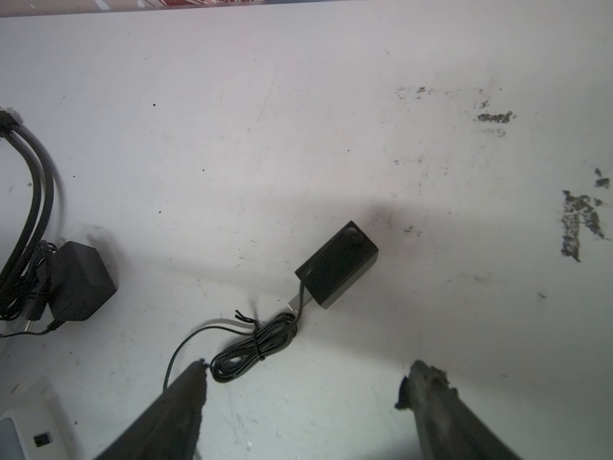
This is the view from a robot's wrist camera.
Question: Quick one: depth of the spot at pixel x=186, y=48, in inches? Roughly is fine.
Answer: 12

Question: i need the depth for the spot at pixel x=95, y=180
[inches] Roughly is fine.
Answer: 10

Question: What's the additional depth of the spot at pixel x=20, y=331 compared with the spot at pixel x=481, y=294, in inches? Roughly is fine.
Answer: 2

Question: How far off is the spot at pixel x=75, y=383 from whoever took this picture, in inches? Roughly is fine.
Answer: 8

